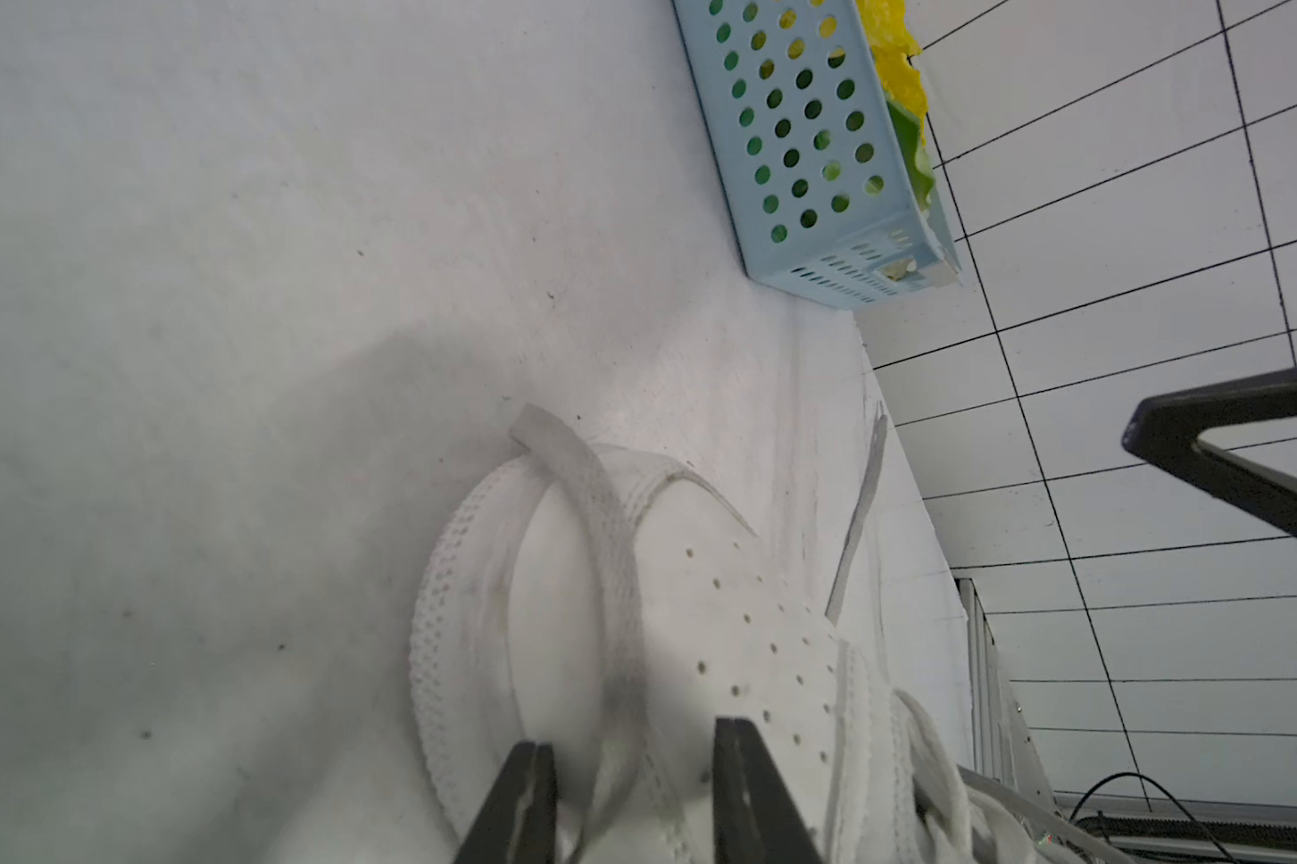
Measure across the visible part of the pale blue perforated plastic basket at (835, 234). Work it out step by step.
Physical size ≈ 8.0 cm
Edge pixels: (703, 108), (872, 62)
Apparent size = sqrt((872 - 703)^2 + (108 - 62)^2) = 175 px
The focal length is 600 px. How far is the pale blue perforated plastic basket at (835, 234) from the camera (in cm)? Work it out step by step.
Depth = focal length * physical size / apparent size = 600 * 8.0 / 175 = 27.4 cm
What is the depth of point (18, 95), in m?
0.086
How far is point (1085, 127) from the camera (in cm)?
42.6
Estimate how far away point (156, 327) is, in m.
0.093
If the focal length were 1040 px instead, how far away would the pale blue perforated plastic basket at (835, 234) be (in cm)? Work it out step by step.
Depth = focal length * physical size / apparent size = 1040 * 8.0 / 175 = 47.5 cm
